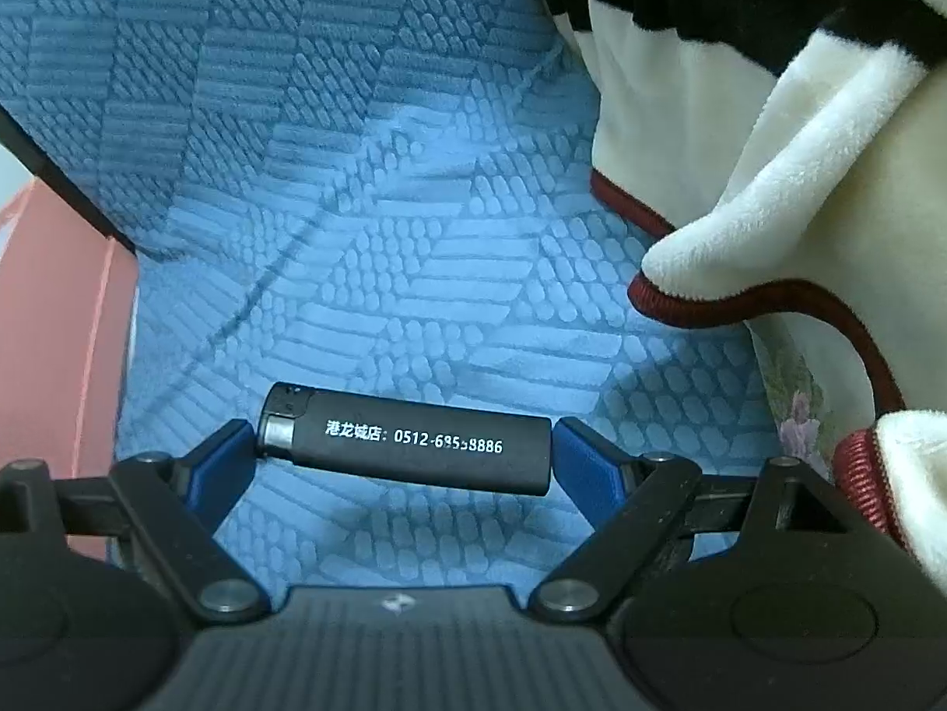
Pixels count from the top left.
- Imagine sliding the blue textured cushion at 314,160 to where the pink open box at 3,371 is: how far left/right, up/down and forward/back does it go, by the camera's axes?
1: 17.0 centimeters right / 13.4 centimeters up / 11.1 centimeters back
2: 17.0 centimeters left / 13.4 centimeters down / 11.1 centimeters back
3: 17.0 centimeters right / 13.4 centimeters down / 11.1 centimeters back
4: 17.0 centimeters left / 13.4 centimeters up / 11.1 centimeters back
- 2
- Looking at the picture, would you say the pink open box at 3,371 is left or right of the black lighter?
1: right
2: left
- 2
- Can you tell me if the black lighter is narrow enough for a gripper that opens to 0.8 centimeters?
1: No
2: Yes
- 1
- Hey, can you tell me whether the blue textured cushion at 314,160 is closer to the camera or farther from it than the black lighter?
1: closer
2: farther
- 2
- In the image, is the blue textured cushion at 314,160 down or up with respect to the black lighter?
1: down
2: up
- 2
